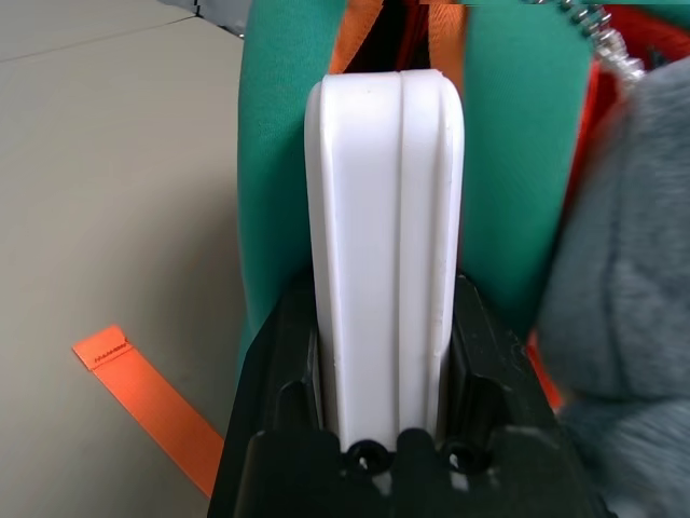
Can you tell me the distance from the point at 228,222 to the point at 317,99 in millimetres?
298

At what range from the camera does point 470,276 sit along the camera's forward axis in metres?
0.107

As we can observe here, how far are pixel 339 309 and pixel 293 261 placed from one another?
37 millimetres

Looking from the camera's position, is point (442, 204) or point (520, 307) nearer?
point (442, 204)

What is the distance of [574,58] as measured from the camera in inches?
3.76

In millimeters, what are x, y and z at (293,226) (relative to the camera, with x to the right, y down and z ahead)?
(-15, -10, 114)

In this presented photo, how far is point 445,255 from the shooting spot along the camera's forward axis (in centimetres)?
8.0

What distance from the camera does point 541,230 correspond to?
0.340ft

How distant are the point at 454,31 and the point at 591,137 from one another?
0.042 m

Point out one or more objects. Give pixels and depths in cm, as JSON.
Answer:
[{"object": "pencil case", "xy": [385, 247], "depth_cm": 8.0}]

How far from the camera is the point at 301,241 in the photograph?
115 millimetres

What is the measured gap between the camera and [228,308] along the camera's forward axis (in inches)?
11.66

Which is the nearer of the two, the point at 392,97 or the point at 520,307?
the point at 392,97

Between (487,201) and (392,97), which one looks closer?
(392,97)

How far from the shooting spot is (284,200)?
112mm

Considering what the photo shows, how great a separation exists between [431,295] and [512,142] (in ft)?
0.146

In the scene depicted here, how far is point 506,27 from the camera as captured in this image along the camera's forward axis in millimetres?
97

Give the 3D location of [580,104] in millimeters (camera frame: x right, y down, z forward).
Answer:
(53, -36, 95)
